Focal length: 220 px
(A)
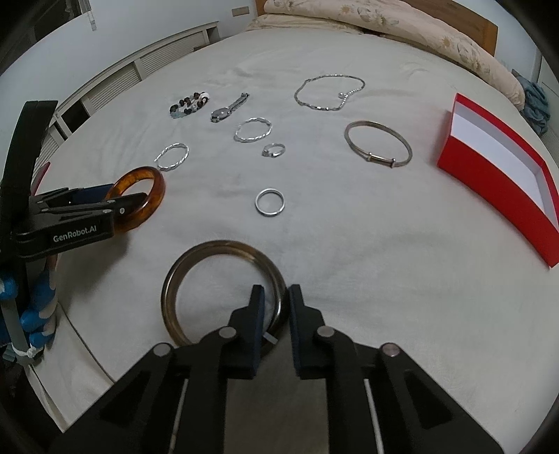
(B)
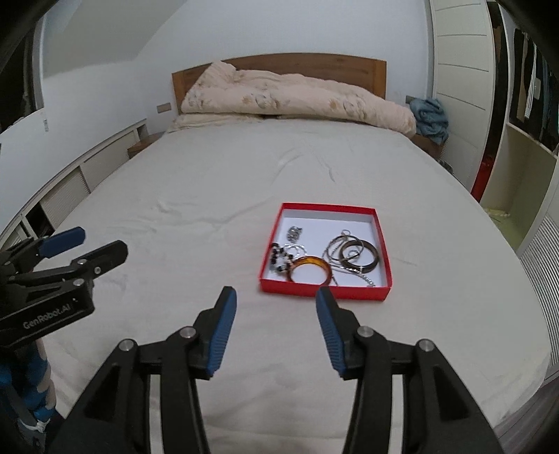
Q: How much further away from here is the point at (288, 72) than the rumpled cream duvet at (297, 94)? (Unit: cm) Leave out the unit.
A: 19.9
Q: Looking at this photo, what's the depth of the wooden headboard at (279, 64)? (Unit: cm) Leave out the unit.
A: 132.2
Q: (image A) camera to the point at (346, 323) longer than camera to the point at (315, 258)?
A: no
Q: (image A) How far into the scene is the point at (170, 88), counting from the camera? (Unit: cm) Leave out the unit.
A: 35.0
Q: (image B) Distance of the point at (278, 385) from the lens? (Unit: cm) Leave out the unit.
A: 22.8
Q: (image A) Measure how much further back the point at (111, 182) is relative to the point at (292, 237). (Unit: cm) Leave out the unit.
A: 6.0
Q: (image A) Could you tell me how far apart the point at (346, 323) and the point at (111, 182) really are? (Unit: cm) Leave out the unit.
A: 27.6
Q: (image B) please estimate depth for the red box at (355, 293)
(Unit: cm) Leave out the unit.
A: 29.8
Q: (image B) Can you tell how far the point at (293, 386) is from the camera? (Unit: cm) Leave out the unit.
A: 22.6
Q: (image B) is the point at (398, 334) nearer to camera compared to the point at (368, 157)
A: yes
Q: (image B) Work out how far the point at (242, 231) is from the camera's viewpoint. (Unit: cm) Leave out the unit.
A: 45.8
